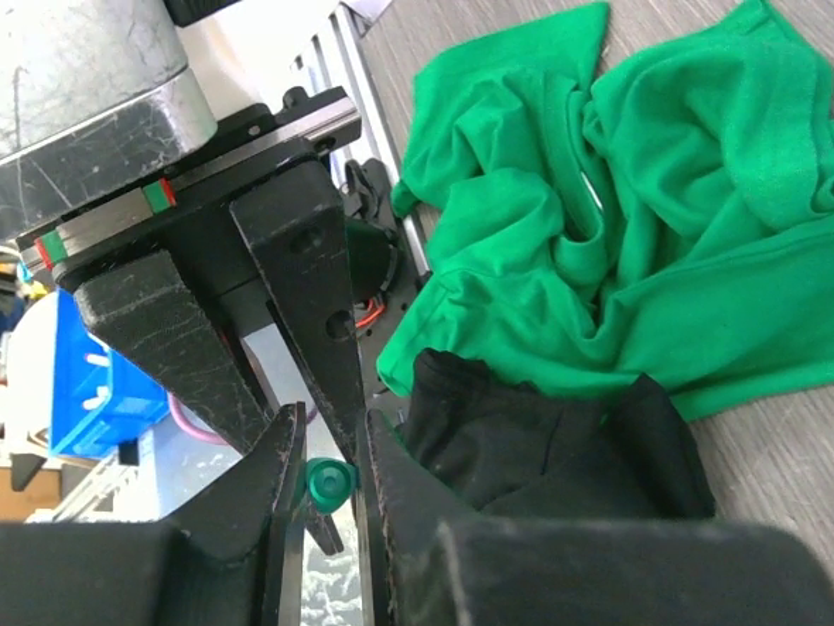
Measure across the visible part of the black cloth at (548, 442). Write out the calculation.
Real size ≈ 14.5 cm
Opposite edges: (405, 425), (700, 461)
Apparent size = √((700 - 405)² + (461 - 425)²) = 297 px
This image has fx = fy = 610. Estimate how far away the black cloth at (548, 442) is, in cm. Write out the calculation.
Distance = focal length × real size / apparent size = 610 × 14.5 / 297 = 29.8 cm
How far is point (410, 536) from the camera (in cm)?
7.2
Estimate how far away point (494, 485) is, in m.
0.297
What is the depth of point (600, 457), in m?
0.264
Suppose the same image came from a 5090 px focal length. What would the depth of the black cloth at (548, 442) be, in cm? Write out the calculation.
Distance = focal length × real size / apparent size = 5090 × 14.5 / 297 = 248.5 cm
